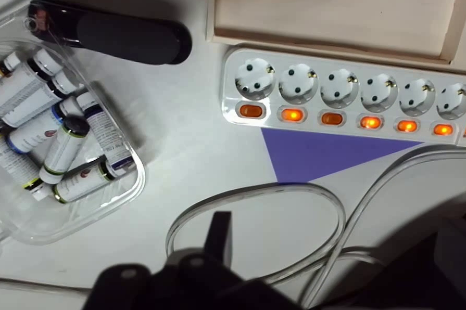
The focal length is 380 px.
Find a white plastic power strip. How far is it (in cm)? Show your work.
Pixel: (289, 91)
Endpoints: (365, 136), (374, 64)
Size in pixels = √((374 - 365)² + (136 - 64)²) = 73 px
True size ≈ 7.3 cm
Distance from the camera = focal length · true size / size in pixels = 380 · 7.3 / 73 = 38.0 cm
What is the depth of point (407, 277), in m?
0.474
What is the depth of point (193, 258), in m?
0.116
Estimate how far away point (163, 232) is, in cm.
46.1
